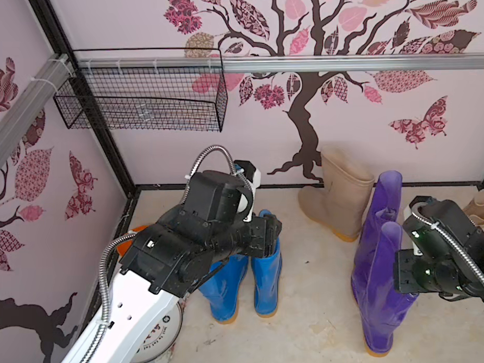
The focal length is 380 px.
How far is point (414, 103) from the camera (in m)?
1.065
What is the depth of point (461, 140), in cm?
118.0
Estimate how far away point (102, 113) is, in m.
1.058
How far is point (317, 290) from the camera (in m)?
0.986
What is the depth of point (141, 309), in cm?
41.0
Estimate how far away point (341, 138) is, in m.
1.157
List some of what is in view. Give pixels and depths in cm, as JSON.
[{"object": "horizontal aluminium rail", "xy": [120, 64], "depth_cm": 91.9}, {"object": "diagonal aluminium rail", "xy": [18, 123], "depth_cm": 72.5}, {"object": "black wire basket", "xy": [137, 101], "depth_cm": 123.6}]
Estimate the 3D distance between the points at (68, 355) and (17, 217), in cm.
52.1
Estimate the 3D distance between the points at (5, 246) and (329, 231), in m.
0.759
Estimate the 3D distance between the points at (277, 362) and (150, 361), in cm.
28.8
